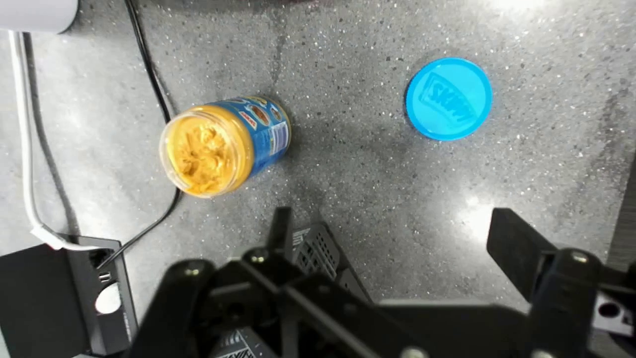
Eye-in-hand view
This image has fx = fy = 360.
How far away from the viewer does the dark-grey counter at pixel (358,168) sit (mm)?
378 millimeters
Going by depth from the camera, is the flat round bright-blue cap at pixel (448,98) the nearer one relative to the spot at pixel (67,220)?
Yes
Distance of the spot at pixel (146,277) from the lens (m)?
0.499 meters
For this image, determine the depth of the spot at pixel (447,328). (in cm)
8.8 centimeters
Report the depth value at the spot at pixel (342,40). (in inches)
13.6 inches
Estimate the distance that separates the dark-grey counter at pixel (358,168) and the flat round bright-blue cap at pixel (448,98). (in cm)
11.1 centimeters
